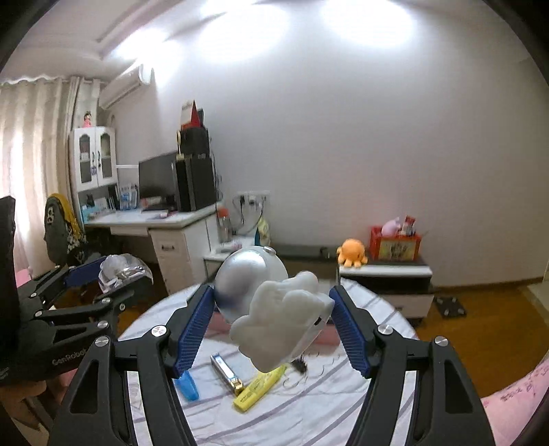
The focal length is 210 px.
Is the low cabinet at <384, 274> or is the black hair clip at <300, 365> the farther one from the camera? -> Looks like the low cabinet.
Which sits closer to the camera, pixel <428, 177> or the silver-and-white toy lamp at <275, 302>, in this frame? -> The silver-and-white toy lamp at <275, 302> is nearer the lens.
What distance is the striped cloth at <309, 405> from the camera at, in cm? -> Looks like 20.8 cm.
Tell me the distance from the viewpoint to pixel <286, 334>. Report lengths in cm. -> Pixel <286, 334> sits about 8.3 cm away.
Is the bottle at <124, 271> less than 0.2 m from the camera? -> yes
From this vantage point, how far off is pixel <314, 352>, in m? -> Roughly 0.300 m from the viewpoint.
